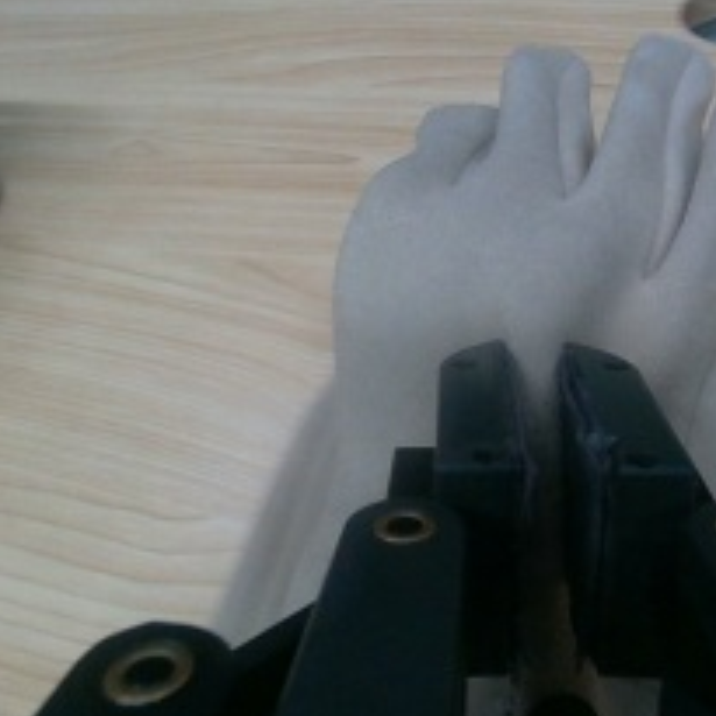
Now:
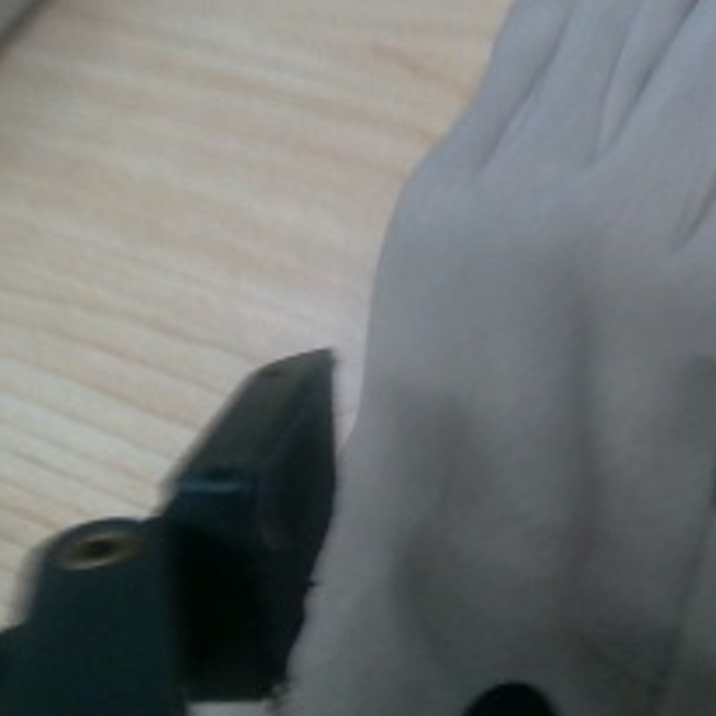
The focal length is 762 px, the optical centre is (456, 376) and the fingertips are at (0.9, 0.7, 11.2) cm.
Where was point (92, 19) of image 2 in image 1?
[14, 249]
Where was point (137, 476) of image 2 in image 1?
[75, 619]
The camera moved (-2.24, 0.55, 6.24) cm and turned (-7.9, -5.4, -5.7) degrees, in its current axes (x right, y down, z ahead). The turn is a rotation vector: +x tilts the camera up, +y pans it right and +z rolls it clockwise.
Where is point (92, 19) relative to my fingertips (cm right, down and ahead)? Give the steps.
Match in image 1: (14, 249)
Lens distortion: small
Corrected for the turn = (14, 249) rotated by (7.9, 5.4, 5.7) degrees = (111, 107)
Disparity in y = 107 - 19 = 88 px
Pixels from centre = 107 - 376 = -269 px
Depth = (focal length * move down - pixels from centre * move ahead) / disparity = (762 * 0.55 - (-269) * 6.24) / 88 = (419.1 - (-1678.56)) / 88 = 2097.66 / 88 = 23.8 cm
Right of the camera = (x - centre x) * depth / focal length = (92 - 456) * 23.8 / 762 = -11.4 cm
Down from the camera = (y - centre y) * depth / focal length = (19 - 376) * 23.8 / 762 = -11.2 cm
Offset = (right, down, depth) - fingertips = (-11.4, -11.2, 23.8) - (0.9, 0.7, 11.2) = (-12.3, -11.9, 12.6) cm
Is that point where the fingertips would close? no
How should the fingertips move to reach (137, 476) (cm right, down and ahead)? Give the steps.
Match in image 1: (75, 619)
Lens distortion: small, but the point shifts too little to triangulate reliably
Depth by eye ~ 15.9 cm
Right of the camera = (x - centre x) * depth / focal length = (137 - 456) * 15.9 / 762 = -6.7 cm
Down from the camera = (y - centre y) * depth / focal length = (476 - 376) * 15.9 / 762 = 2.1 cm
Offset = (right, down, depth) - fingertips = (-6.7, 2.1, 15.9) - (0.9, 0.7, 11.2) = (-7.6, 1.4, 4.7) cm
Is that point where the fingertips would close? no
